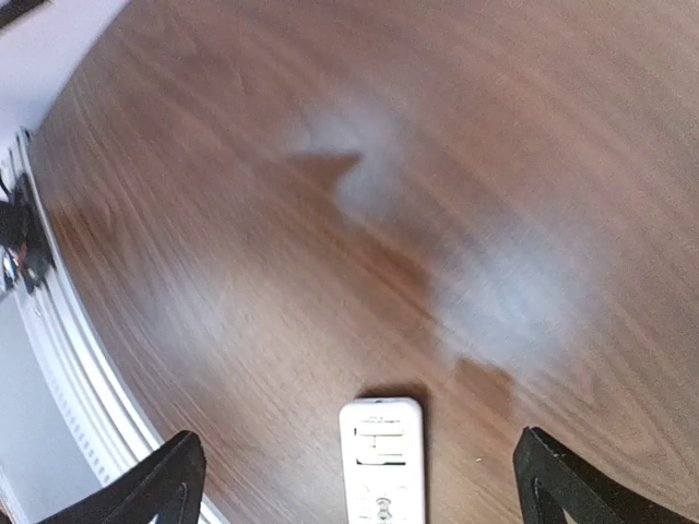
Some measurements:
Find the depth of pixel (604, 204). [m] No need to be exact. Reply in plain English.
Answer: Relative to the camera, pixel (604, 204) sits at a depth of 0.20 m.
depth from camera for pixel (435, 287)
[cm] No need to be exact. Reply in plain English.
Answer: The camera sees pixel (435, 287) at a depth of 23 cm.
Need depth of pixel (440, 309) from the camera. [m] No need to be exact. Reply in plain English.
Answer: Pixel (440, 309) appears at a camera distance of 0.22 m.
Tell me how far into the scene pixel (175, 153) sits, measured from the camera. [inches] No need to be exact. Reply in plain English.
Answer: The camera sees pixel (175, 153) at a depth of 12 in.
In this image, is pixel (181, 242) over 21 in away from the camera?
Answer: No
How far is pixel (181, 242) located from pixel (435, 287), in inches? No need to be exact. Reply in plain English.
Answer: A string stretched from pixel (181, 242) to pixel (435, 287) would measure 8 in.
